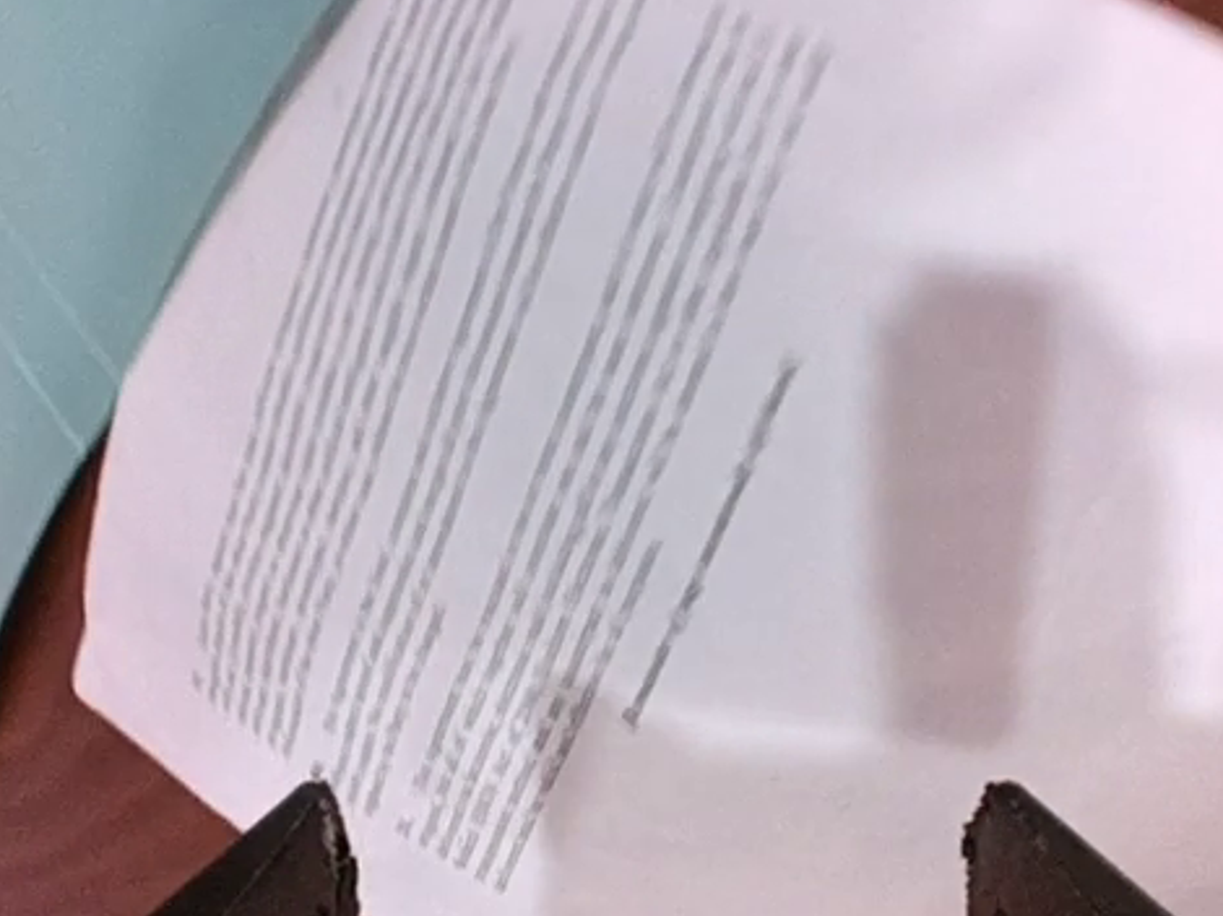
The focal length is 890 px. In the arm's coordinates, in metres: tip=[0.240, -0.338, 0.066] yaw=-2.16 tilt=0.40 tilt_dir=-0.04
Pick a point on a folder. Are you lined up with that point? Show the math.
Folder: at (66, 55)
Where the gripper would land: (719, 685)
Error right in the picture ~ -0.141 m
Error up in the picture ~ 0.116 m
Picture right, in the arm's axes = (cos(yaw), sin(yaw)) = (cos(-2.16), sin(-2.16)) = (-0.556, -0.831)
Picture up, in the arm's axes = (-sin(yaw), cos(yaw)) = (0.831, -0.556)
Move = error right * picture right + error up * picture up = -0.141 * (-0.556, -0.831) + 0.116 * (0.831, -0.556) = (0.175, 0.053) m
Target = tip + move = (0.240, -0.338) + (0.175, 0.053) = (0.415, -0.285) m
Length of the move = sqrt(0.175**2 + 0.053**2) = 0.183 m
Lined up (within 0.02 m)? 0.183 >= 0.02, so no
